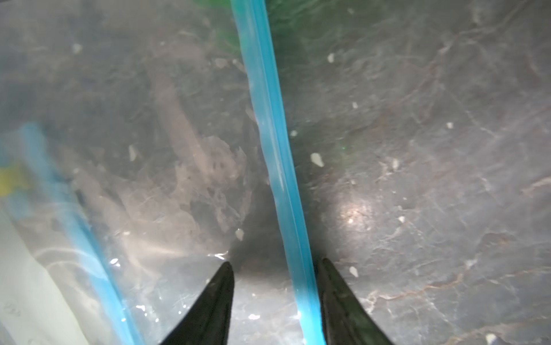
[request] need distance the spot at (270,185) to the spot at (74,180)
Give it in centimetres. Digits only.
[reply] 9.3
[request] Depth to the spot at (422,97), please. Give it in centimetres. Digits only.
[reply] 7.2
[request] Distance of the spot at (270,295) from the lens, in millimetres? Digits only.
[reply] 97
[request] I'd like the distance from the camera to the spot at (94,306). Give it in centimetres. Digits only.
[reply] 10.8
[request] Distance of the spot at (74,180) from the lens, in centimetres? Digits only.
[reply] 9.1
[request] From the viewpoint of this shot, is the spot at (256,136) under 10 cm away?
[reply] Yes
